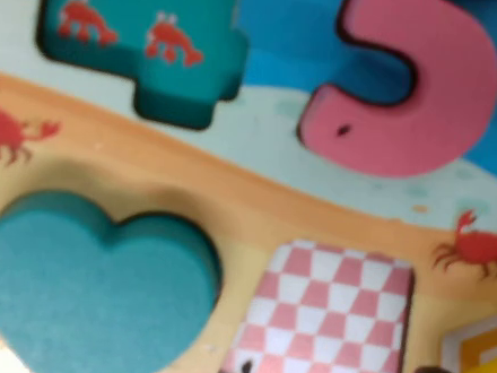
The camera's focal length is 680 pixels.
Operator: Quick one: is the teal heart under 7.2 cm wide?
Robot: Yes
